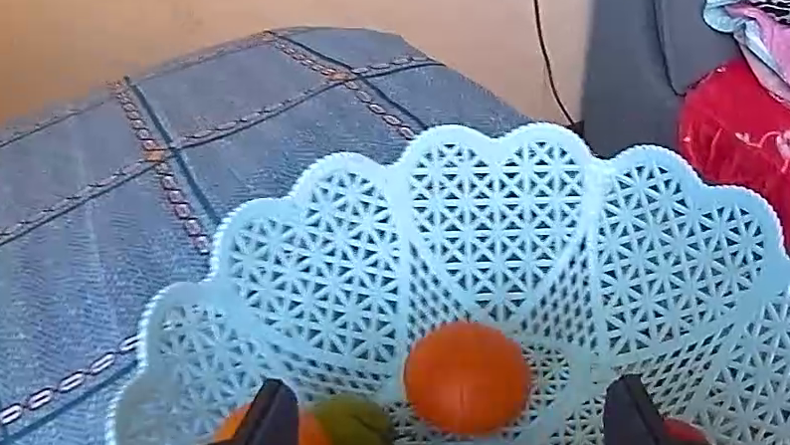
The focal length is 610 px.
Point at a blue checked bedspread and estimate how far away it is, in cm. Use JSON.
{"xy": [35, 240], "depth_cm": 26.4}
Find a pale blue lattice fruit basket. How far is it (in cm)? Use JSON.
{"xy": [615, 267], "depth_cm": 22.1}
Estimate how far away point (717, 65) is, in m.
1.257
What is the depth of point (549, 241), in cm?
22.9
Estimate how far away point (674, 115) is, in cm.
135.6
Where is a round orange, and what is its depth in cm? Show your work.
Location: (466, 374)
Edges: (404, 378), (529, 378)
Span in the image = 529 - 404 = 125 px
True span ≈ 3.2 cm
Depth = focal length * true span / span in the image = 610 * 3.2 / 125 = 15.6 cm
